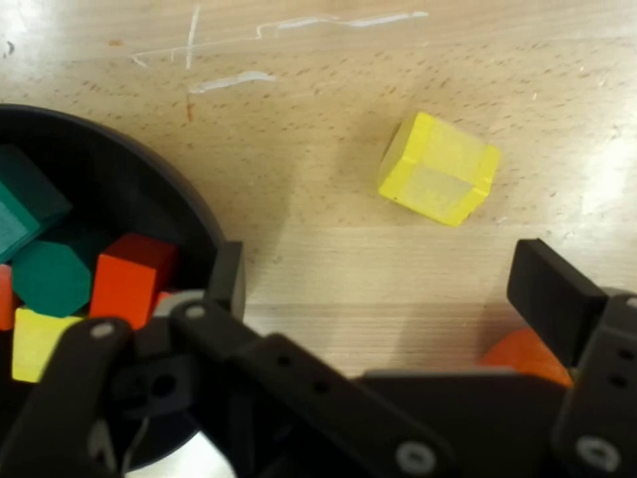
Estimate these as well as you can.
Q1. How far into the scene is the loose yellow block at (438, 170), counting from the camera? A rough figure will do. Say it as you would aloud.
A1. Twenty centimetres.

Q2. For the log: distance between the loose yellow block at (438, 170) and the surface at (78, 230)? A rough figure will do. Say it as you would aloud.
A2. Seventeen centimetres.

Q3. Say which is more distant from the camera: the surface at (531, 390) or the surface at (530, 338).
A3. The surface at (530, 338).

Q4. From where this photo was taken, how far away is the surface at (241, 149)? A rough figure will do. Say it as you would aloud.
A4. Twenty-four centimetres.

Q5. Guess how far the surface at (537, 153) is from the lens. A rough figure will do. Say it as you would aloud.
A5. Twenty-four centimetres.

Q6. depth of the surface at (78, 230)
A rough figure will do. Say it as you would aloud.
A6. Twenty-four centimetres.

Q7. Find the distance between the surface at (424, 40) and the camera. A rough figure will do. Say it as you would aloud.
A7. Twenty-three centimetres.

Q8. Tell me how far into the scene the surface at (254, 65) sits, measured from the camera. A rough figure will do. Say it as you would aloud.
A8. Twenty-three centimetres.

